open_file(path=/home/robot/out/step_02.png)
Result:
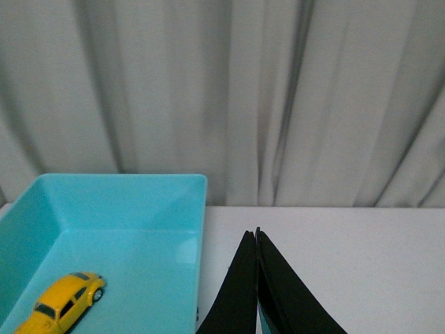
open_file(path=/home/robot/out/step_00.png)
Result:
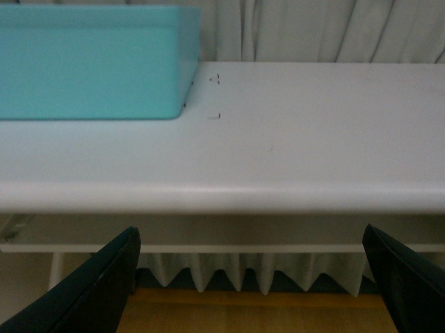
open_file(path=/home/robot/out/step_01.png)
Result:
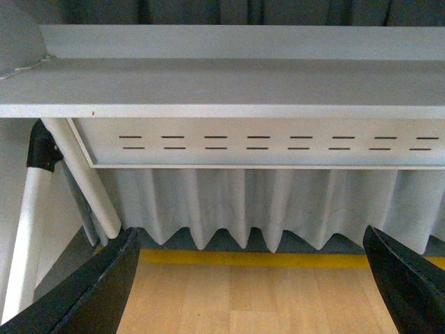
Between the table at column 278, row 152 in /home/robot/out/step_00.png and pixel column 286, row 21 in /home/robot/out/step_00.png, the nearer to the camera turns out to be the table at column 278, row 152 in /home/robot/out/step_00.png.
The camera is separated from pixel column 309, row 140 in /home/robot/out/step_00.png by 30 cm.
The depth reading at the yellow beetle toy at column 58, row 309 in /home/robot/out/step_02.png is 33 cm.
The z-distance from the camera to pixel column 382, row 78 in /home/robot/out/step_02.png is 40 cm.
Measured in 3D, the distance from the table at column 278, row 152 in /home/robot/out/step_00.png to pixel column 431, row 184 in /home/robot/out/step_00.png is 14 cm.
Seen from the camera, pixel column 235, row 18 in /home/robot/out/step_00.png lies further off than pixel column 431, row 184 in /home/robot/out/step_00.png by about 25 cm.
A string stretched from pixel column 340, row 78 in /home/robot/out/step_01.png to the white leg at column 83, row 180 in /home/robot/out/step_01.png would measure 51 cm.
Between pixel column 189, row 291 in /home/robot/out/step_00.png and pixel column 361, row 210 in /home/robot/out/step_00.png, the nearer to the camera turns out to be pixel column 361, row 210 in /home/robot/out/step_00.png.
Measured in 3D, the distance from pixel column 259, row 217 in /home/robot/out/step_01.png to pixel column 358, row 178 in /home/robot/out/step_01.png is 27 cm.
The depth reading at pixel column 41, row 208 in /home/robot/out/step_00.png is 23 cm.
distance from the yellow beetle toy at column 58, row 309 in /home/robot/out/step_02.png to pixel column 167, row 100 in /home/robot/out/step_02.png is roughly 28 cm
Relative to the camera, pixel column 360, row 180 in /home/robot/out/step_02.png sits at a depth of 50 cm.
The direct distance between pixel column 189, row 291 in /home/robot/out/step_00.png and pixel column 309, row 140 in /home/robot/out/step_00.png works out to 74 cm.
